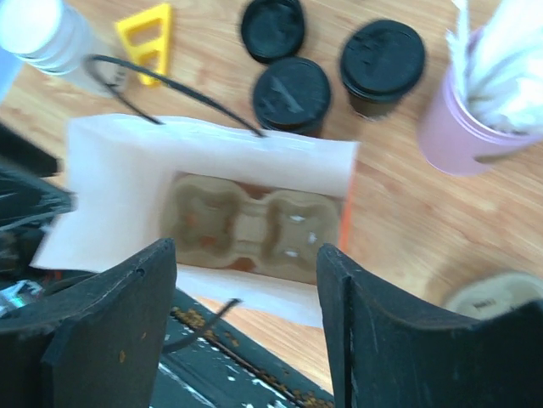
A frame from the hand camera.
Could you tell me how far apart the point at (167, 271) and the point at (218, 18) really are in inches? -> Roughly 20.7 inches.
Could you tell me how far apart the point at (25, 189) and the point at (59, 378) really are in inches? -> Roughly 8.3 inches.
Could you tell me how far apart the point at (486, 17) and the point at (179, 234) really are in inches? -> Roughly 19.1 inches.
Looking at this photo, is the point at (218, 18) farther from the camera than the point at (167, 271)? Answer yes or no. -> Yes
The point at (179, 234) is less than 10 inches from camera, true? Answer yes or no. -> No
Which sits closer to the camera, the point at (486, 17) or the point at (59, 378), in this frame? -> The point at (59, 378) is the nearer one.
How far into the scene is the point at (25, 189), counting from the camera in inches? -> I'd estimate 9.0 inches.
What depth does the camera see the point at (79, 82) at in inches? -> The depth is 19.4 inches.
